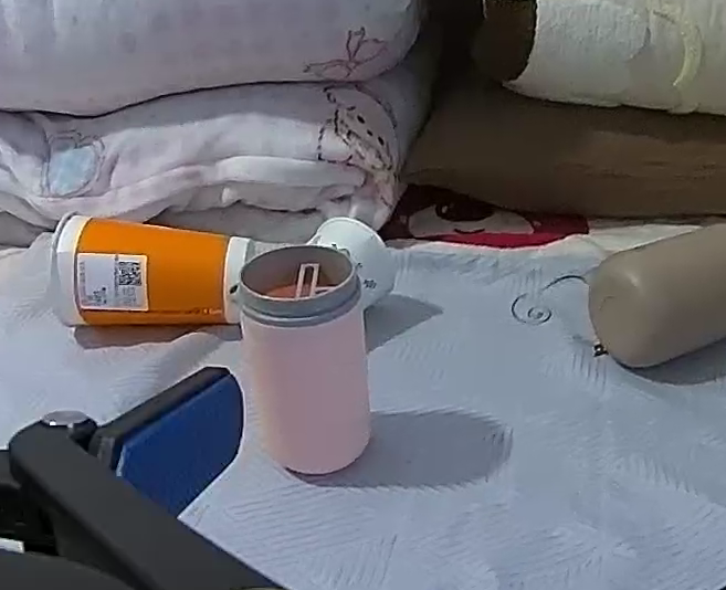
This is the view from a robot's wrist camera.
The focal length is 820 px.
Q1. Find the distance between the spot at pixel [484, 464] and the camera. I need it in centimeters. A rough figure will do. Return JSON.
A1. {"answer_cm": 46}

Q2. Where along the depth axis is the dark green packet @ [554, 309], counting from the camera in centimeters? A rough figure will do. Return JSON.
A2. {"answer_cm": null}

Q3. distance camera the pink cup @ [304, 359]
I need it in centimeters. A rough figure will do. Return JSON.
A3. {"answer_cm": 41}

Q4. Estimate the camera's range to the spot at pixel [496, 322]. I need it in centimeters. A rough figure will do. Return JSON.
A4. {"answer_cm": 58}

